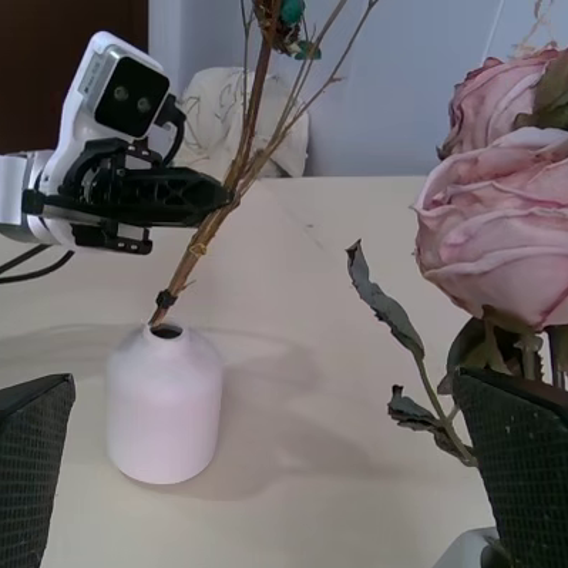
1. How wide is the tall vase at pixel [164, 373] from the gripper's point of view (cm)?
I'd estimate 6.9 cm.
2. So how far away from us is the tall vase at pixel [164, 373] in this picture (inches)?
I'd say 12.8 in.
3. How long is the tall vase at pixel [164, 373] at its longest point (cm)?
Looks like 10.3 cm.
